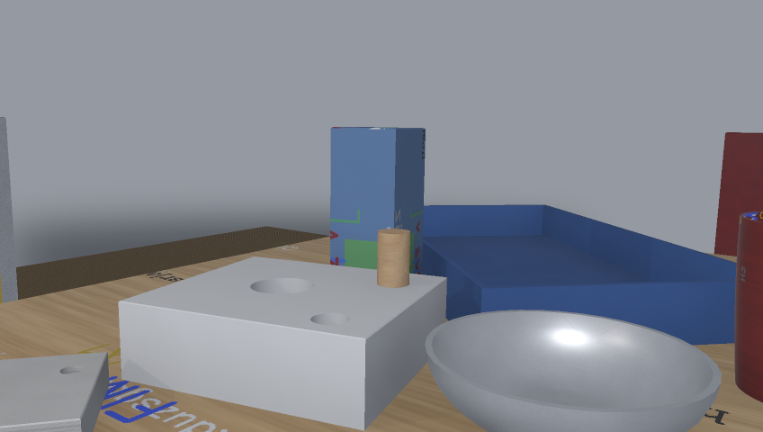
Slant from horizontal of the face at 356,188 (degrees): 90
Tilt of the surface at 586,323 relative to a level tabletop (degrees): 80
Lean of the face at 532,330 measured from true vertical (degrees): 26
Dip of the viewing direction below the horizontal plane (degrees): 8
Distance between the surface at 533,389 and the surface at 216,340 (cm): 15.5
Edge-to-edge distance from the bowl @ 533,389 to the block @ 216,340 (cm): 1.6
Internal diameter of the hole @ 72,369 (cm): 1.0
